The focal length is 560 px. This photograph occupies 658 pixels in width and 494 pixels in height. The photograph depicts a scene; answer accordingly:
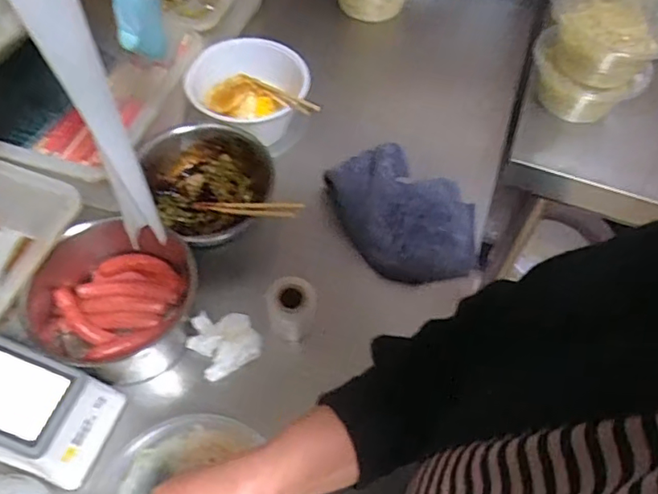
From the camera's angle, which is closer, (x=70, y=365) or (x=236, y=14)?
(x=70, y=365)

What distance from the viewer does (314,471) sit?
1.264 feet

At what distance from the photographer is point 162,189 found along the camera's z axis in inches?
29.15

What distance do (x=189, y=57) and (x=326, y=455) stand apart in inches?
23.47

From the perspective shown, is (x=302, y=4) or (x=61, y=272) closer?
(x=61, y=272)

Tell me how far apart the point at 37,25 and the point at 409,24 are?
0.746 metres

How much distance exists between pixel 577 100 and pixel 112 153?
678 millimetres

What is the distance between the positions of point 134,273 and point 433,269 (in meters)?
0.365

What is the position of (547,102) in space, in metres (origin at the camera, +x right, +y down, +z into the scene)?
(0.341, -0.225, 0.879)

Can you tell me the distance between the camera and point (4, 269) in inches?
27.35

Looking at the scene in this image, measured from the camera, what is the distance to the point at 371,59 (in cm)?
107.0

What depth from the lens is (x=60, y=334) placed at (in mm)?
642

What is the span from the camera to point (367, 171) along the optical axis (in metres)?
0.738

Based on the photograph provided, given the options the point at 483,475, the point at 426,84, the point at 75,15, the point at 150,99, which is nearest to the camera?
the point at 483,475

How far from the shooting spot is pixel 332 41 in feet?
3.433

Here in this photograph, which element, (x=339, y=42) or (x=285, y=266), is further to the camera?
(x=339, y=42)

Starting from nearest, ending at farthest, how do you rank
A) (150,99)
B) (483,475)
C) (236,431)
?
(483,475)
(236,431)
(150,99)

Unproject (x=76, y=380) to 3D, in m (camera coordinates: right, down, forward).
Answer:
(-0.240, 0.126, 0.535)

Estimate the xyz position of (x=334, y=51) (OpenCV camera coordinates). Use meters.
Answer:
(0.010, -0.368, 1.059)

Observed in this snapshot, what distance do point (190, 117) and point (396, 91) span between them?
1.554ft

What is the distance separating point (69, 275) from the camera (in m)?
0.664

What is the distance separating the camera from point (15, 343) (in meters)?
0.537

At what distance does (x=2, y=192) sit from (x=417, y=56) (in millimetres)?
759
